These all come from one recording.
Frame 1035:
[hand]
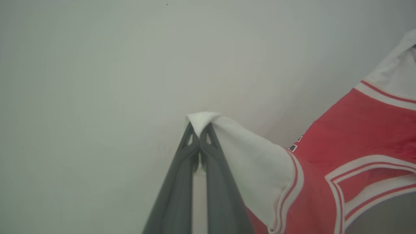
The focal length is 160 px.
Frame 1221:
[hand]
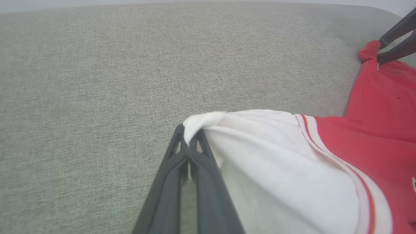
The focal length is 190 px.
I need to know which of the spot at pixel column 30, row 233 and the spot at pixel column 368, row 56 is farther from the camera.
The spot at pixel column 368, row 56
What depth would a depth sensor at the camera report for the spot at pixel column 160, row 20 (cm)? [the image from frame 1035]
27.1 cm
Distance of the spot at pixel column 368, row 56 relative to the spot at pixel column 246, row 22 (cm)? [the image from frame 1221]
18.4 cm
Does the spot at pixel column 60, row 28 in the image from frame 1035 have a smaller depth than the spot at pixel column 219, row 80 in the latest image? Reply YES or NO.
NO
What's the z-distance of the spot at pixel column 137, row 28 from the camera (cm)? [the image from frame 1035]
26.3 cm
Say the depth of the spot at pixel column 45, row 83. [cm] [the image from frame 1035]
24.7 cm
